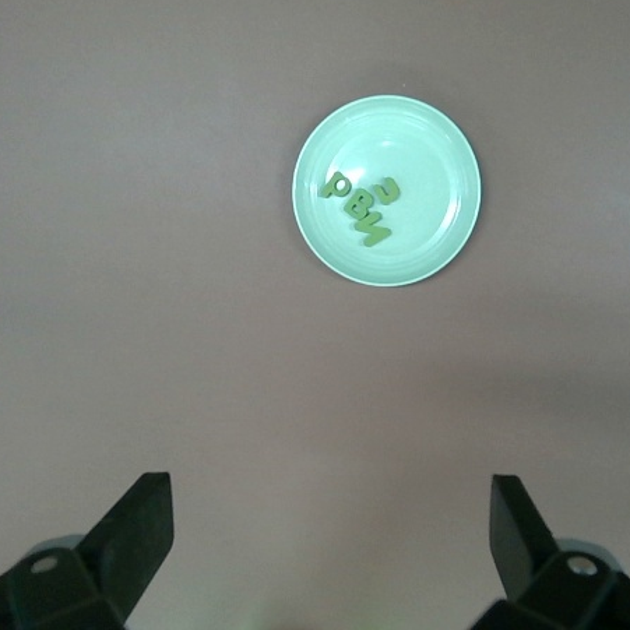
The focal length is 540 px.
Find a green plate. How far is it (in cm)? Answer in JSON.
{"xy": [386, 183], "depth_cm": 58.9}
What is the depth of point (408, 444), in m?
0.644
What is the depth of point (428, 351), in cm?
62.5
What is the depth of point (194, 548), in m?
0.679
